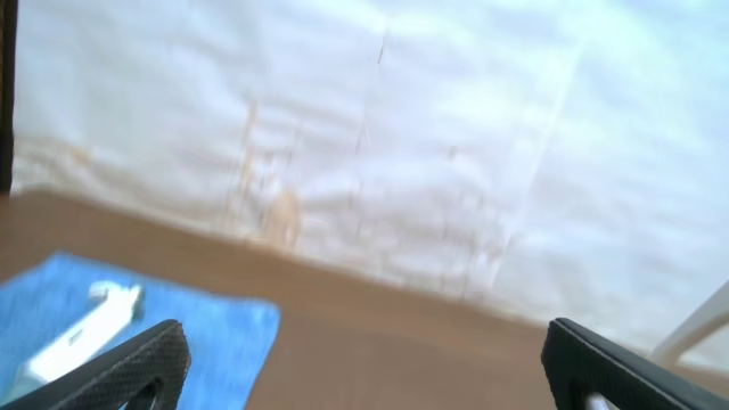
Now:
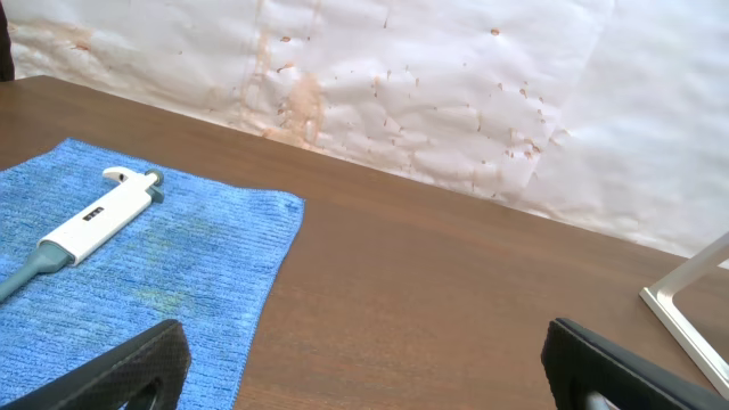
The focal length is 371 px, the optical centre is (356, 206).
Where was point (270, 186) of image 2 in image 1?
[250, 292]
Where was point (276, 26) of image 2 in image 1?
[261, 146]
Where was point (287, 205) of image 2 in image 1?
[264, 317]
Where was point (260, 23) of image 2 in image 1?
[246, 144]
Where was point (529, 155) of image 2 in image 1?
[491, 258]
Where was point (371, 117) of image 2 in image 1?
[346, 225]
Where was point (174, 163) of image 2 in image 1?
[158, 271]
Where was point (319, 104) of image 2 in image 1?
[298, 213]
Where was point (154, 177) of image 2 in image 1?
[137, 292]
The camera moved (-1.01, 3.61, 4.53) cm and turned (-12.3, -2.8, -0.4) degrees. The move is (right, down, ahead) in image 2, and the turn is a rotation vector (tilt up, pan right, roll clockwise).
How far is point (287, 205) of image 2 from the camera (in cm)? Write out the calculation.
Same point in image 1: (264, 317)
Lens distortion: small
With the camera's turn undone = (264, 317) rotated by (12.3, 2.8, 0.4) degrees = (286, 233)
Disparity in y = 233 - 205 = 28 px
Pixels from centre = 233 - 206 = 27 px
Depth = (focal length × move down - pixels from centre × move ahead) / disparity = (371 × 3.61 - 27 × 4.53) / 28 = (1339.31 - 122.31) / 28 = 1217 / 28 = 43.5 cm
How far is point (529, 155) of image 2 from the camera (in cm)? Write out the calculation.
Same point in image 1: (491, 258)
Lens distortion: small
With the camera's turn undone = (491, 258) rotated by (12.3, 2.8, 0.4) degrees = (511, 179)
Disparity in y = 179 - 155 = 24 px
Pixels from centre = 179 - 206 = -27 px
Depth = (focal length × move down - pixels from centre × move ahead) / disparity = (371 × 3.61 - (-27) × 4.53) / 24 = (1339.31 - (-122.31)) / 24 = 1461.62 / 24 = 60.9 cm
